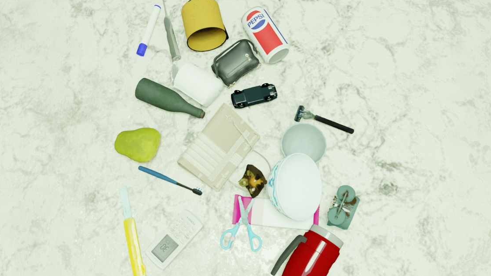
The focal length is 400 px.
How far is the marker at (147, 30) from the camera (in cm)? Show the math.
Edge pixels: (158, 5), (139, 56)
Physical size parallel to the image plane ≈ 14.1 cm
Size in pixels = √((158 − 139)² + (56 − 5)²) = 54 px
Distance from the camera = focal length × physical size / size in pixels = 400 × 14.1 / 54 = 104.4 cm
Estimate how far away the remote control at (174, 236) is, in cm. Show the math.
Edge pixels: (195, 215), (152, 262)
Physical size parallel to the image plane ≈ 14.2 cm
Size in pixels = √((195 − 152)² + (262 − 215)²) = 64 px
Distance from the camera = focal length × physical size / size in pixels = 400 × 14.2 / 64 = 88.8 cm
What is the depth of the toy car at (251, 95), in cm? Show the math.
Edge pixels: (231, 101), (276, 89)
Physical size parallel to the image plane ≈ 11.2 cm
Size in pixels = √((276 − 231)² + (101 − 89)²) = 47 px
Distance from the camera = focal length × physical size / size in pixels = 400 × 11.2 / 47 = 95.3 cm
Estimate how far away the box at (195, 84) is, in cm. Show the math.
Edge pixels: (177, 68), (219, 95)
Physical size parallel to the image plane ≈ 12.0 cm
Size in pixels = √((219 − 177)² + (95 − 68)²) = 50 px
Distance from the camera = focal length × physical size / size in pixels = 400 × 12.0 / 50 = 96.0 cm
